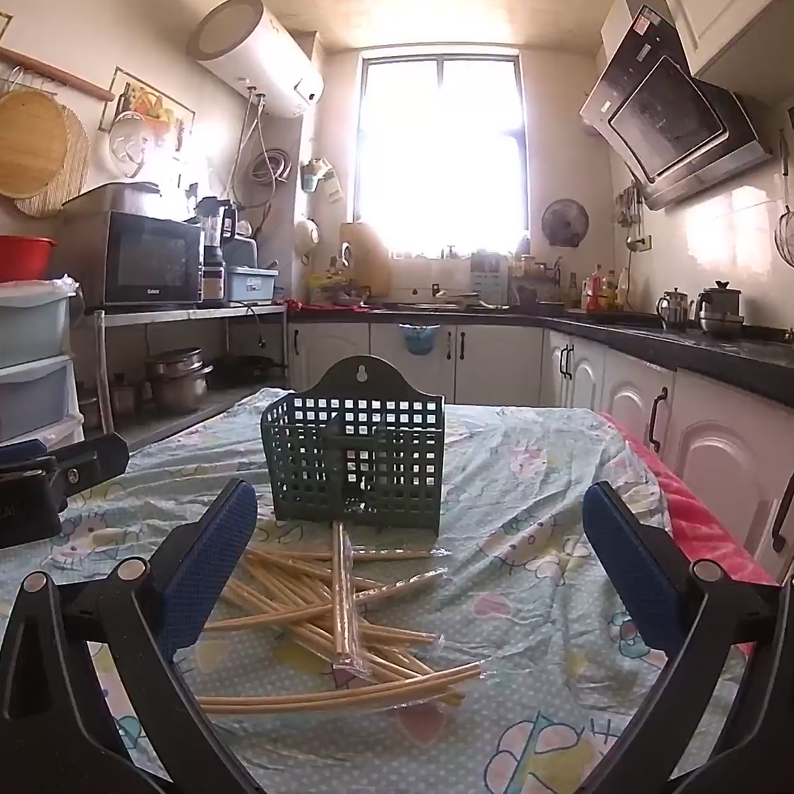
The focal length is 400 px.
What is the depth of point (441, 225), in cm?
241.2
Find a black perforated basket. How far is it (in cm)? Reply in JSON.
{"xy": [356, 447], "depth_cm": 36.5}
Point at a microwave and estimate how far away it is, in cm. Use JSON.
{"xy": [123, 258], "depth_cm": 84.5}
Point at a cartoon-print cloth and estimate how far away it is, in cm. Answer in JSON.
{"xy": [527, 600], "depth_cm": 26.6}
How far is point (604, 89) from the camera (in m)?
1.207
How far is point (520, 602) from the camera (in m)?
0.264
